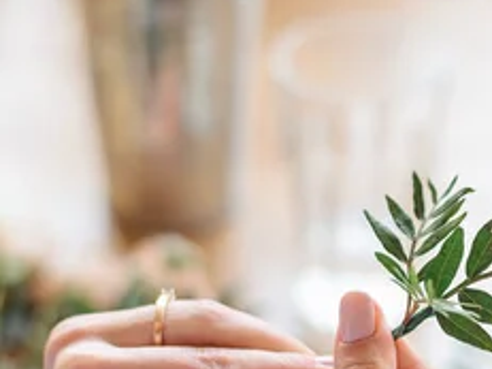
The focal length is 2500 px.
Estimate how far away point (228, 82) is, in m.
1.36
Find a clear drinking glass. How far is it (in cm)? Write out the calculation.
Pixel: (352, 148)
Opposite edges: (322, 340), (373, 15)
Apparent size = √((373 − 322)² + (340 − 15)²) = 329 px
True size ≈ 17.6 cm
Depth = focal length × true size / apparent size = 2500 × 17.6 / 329 = 133.7 cm
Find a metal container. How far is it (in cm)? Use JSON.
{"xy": [171, 30], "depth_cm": 133.4}
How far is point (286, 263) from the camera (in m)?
1.36
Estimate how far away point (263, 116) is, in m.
1.50
